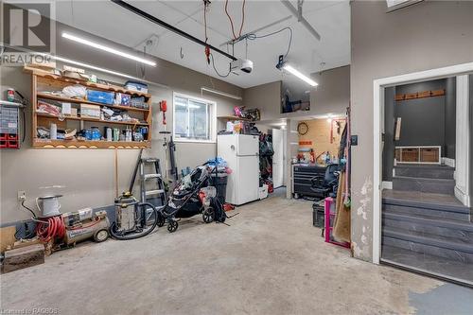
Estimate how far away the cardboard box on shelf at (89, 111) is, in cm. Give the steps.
Edges: (80, 110), (101, 112)
Real span ≈ 36.0 cm
Span in pixels = √((101 − 80)² + (112 − 110)²) = 21 px
Focal length ≈ 210 px
Depth = focal length × real span / span in pixels = 210 × 36.0 / 21 = 360.0 cm
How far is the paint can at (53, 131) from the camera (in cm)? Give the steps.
Edges: (53, 123), (53, 139)
Real span ≈ 25.8 cm
Span in pixels = 139 − 123 = 16 px
Depth = focal length × real span / span in pixels = 210 × 25.8 / 16 = 338.6 cm
